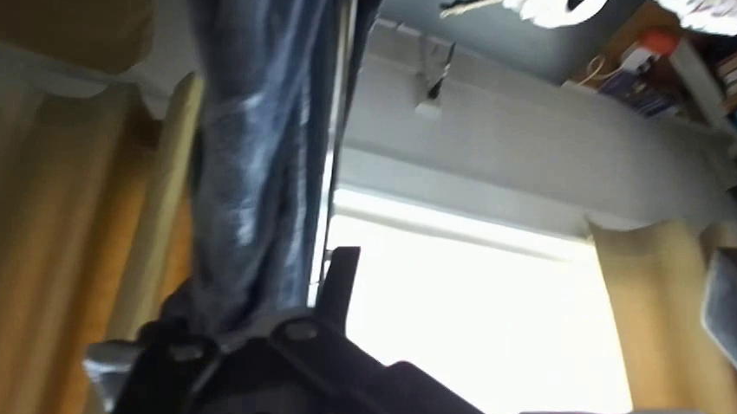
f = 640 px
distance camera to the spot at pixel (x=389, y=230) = 163 centimeters.
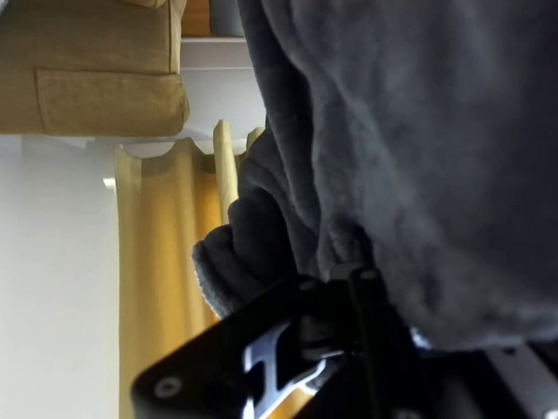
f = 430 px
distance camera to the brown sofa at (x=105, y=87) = 116 centimeters.
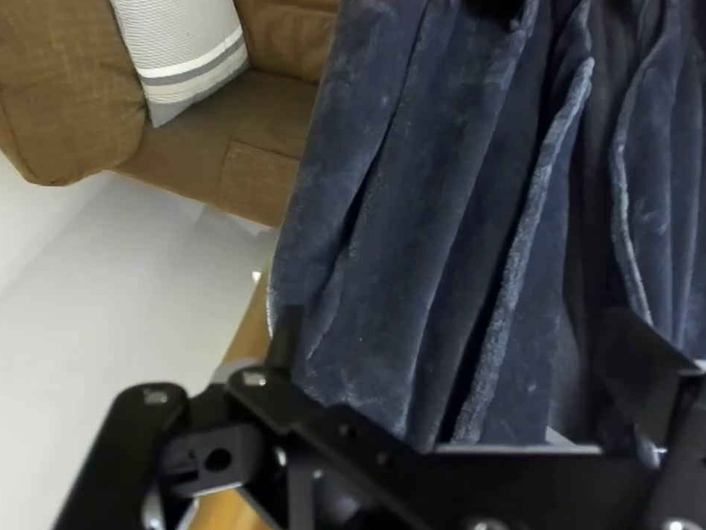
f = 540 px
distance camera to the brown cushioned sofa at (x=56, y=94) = 115 centimeters.
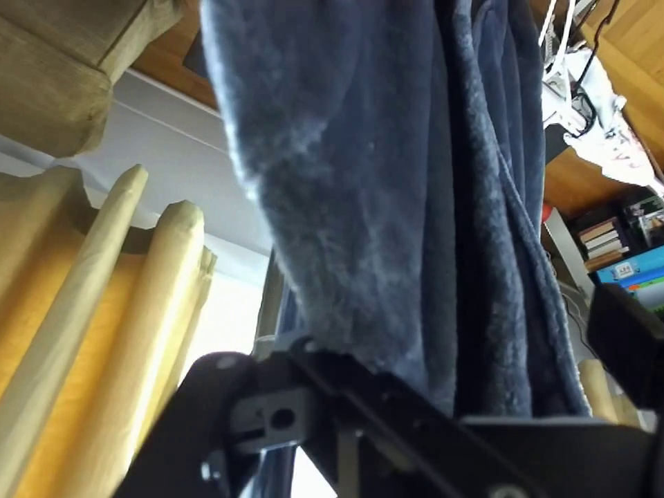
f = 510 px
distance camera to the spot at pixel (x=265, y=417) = 11 centimeters.
